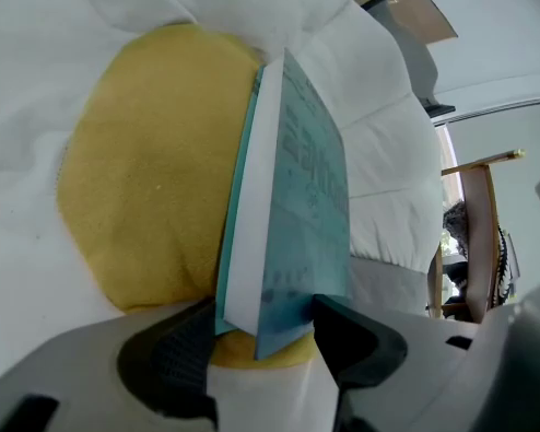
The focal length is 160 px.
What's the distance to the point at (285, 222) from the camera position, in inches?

3.5 inches.

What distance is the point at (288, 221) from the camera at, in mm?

90 millimetres.

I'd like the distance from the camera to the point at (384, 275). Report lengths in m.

0.317 metres.

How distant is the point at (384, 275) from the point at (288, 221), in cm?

35.8 centimetres.

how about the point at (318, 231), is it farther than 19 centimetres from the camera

No.

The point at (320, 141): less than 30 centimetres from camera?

Yes.

